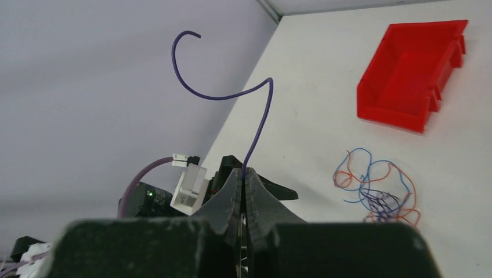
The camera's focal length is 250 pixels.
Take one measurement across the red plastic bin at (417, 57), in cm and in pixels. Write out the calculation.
True size ≈ 12.5 cm
Edges: (377, 50), (444, 85)
Size in the image = √((444 - 377)² + (85 - 50)²) = 76 px
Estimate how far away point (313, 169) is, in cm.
55.6
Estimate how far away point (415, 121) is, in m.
0.414
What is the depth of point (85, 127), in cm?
64.5
